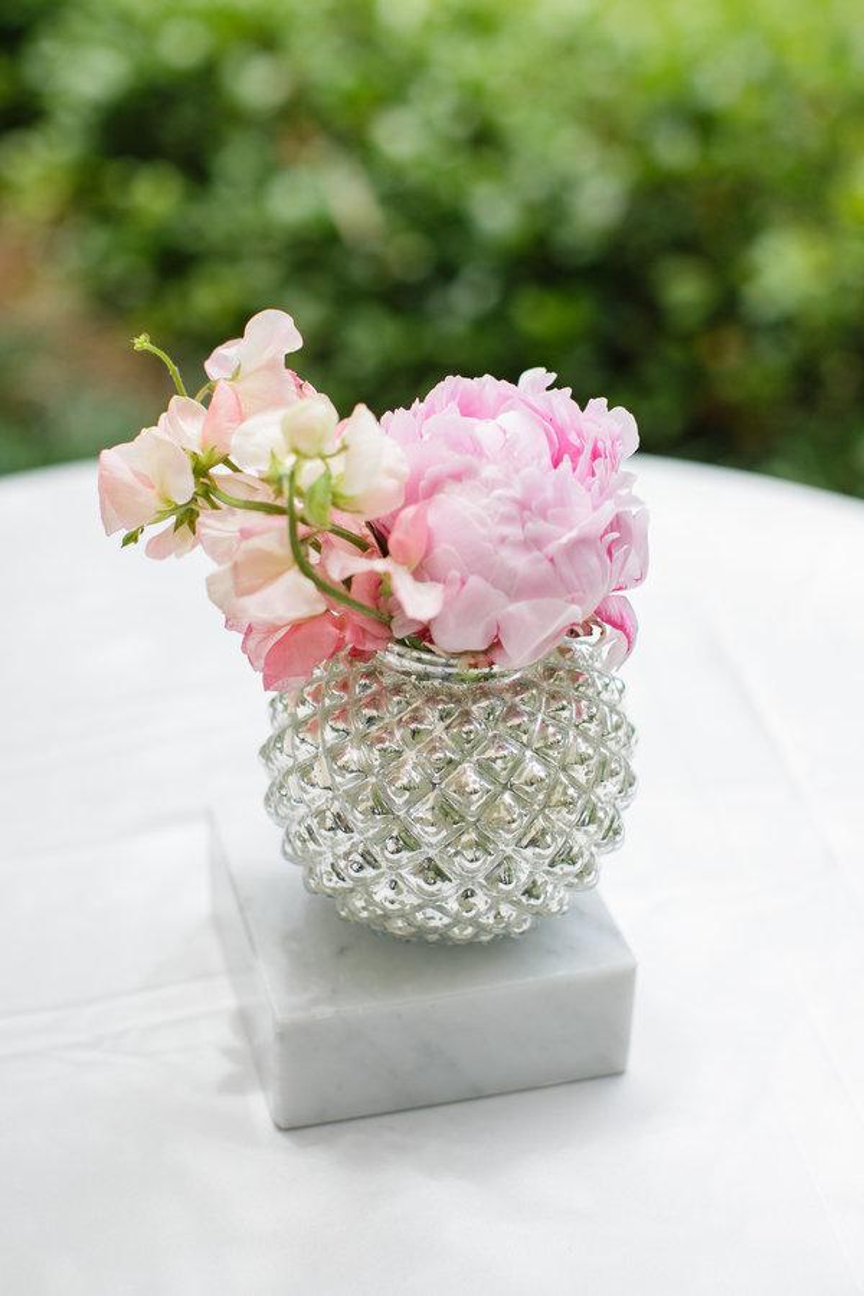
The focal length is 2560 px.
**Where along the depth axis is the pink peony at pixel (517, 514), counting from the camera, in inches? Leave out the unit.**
28.5

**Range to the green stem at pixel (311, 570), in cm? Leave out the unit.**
70.9

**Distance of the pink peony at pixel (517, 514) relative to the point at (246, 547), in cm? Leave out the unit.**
7.7

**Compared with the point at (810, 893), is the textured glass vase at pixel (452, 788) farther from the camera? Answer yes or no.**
No

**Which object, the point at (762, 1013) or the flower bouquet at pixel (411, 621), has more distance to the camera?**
point at (762, 1013)

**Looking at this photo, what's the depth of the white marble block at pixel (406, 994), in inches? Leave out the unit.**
31.2

